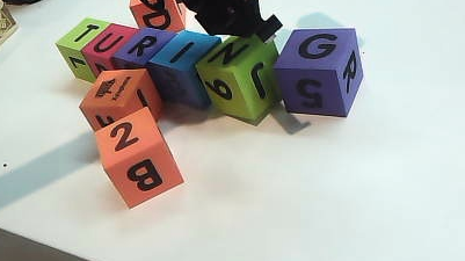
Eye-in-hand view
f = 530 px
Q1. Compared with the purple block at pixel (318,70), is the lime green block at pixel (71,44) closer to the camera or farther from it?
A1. Farther

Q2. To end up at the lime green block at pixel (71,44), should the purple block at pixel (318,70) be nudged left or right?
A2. Left

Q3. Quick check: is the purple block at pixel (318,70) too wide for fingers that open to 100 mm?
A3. No

